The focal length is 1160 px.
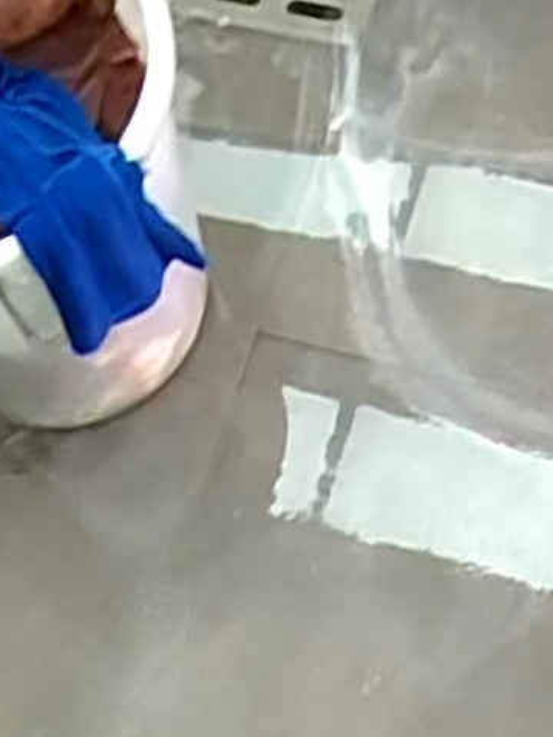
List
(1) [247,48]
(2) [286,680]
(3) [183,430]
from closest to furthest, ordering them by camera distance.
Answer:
(2) [286,680]
(3) [183,430]
(1) [247,48]

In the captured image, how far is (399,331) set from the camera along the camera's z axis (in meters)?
1.365

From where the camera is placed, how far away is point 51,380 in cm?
127.2

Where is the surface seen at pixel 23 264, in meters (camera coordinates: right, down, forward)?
(-0.198, -0.080, 0.932)

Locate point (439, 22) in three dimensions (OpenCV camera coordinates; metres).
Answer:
(0.218, -0.459, 1.561)

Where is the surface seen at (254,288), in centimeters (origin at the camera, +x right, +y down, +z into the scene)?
(-2.6, -9.5, 139.9)

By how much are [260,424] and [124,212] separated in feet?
1.495

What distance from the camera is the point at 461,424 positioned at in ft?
4.300

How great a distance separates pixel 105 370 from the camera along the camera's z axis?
1.258 m

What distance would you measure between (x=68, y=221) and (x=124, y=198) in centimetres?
5.0

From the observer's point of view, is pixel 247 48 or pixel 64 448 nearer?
pixel 64 448

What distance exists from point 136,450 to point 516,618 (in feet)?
1.502

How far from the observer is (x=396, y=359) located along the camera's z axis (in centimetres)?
135.7

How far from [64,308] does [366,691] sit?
1.670ft

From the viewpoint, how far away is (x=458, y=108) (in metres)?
1.554

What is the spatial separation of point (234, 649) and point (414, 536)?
0.231m

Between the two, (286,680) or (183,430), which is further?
(183,430)

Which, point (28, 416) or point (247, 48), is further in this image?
point (247, 48)

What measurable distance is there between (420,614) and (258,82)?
2.464 ft

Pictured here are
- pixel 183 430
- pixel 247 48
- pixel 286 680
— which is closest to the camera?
pixel 286 680

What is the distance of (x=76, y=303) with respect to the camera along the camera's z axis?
981mm

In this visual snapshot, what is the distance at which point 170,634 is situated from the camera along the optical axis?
3.962ft

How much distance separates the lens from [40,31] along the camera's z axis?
104.2 centimetres
